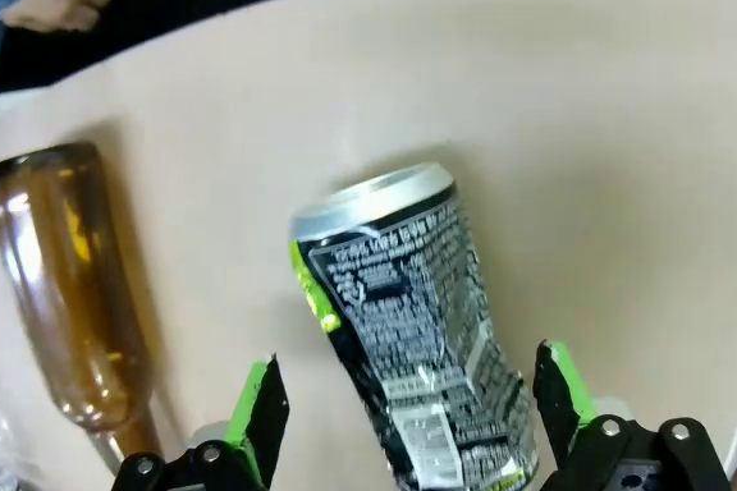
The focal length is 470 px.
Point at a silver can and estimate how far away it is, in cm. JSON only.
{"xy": [403, 335], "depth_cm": 12.5}
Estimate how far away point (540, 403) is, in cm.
13.2
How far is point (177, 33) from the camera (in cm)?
15.3
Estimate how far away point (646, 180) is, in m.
0.142
